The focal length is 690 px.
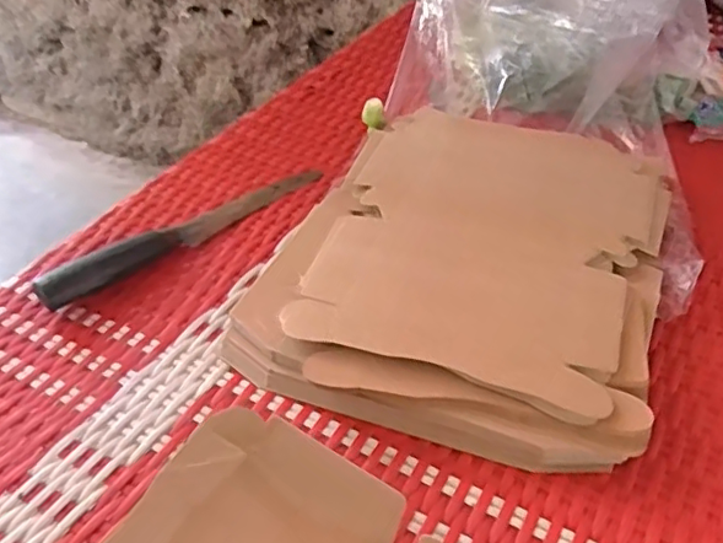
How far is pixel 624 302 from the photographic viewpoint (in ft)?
1.434

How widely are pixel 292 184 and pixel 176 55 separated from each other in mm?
1298

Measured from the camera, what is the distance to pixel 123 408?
0.418 metres

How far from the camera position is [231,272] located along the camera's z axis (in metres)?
0.518

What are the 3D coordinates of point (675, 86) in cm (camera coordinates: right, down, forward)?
(30.0, -17.7, 65.5)

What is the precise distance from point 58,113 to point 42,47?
0.674 feet

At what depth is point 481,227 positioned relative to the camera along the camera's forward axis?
1.655 feet

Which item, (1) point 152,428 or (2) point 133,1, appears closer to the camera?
(1) point 152,428

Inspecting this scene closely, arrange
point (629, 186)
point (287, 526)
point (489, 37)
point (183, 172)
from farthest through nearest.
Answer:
1. point (489, 37)
2. point (183, 172)
3. point (629, 186)
4. point (287, 526)

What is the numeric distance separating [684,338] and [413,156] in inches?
10.12

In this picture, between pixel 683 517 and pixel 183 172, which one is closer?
pixel 683 517

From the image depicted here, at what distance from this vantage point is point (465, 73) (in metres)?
0.688

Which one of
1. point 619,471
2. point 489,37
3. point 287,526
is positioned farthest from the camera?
point 489,37

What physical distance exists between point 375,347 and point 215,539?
0.460 ft

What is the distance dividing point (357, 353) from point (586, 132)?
35.2cm

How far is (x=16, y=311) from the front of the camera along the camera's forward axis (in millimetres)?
478

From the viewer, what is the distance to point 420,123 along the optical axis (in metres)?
0.635

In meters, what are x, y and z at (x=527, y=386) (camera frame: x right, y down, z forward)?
(0.096, 0.066, 0.398)

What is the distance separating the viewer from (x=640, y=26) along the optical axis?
659mm

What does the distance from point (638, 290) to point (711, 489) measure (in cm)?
13.4

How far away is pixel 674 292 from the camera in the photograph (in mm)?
476

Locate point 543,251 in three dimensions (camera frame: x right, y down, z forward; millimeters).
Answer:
(127, -14, 478)

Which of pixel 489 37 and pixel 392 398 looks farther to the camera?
pixel 489 37
